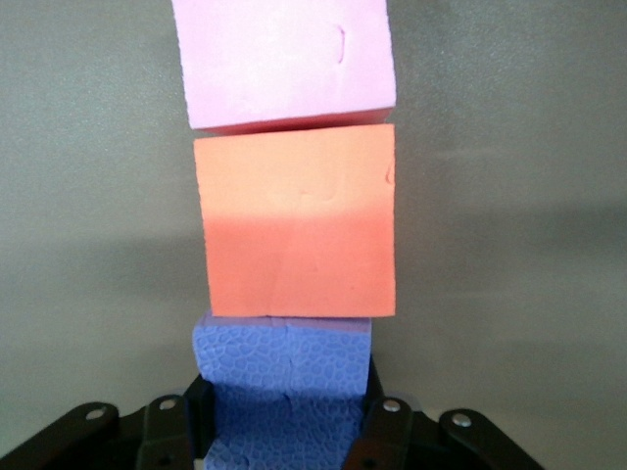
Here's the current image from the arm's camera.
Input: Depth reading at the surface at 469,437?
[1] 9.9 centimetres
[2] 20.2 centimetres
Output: [1] 9.9 centimetres
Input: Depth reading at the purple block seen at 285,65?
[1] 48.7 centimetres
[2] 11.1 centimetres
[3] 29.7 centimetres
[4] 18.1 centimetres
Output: [2] 11.1 centimetres
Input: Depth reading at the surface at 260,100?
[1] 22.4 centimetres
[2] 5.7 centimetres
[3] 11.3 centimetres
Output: [3] 11.3 centimetres
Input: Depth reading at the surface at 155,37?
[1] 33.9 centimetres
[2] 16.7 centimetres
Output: [2] 16.7 centimetres
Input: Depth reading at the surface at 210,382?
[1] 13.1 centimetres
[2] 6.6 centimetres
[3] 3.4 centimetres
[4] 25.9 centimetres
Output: [1] 13.1 centimetres
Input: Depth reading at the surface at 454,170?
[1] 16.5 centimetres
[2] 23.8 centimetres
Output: [1] 16.5 centimetres
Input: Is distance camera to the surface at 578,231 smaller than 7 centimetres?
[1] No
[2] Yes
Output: [1] No
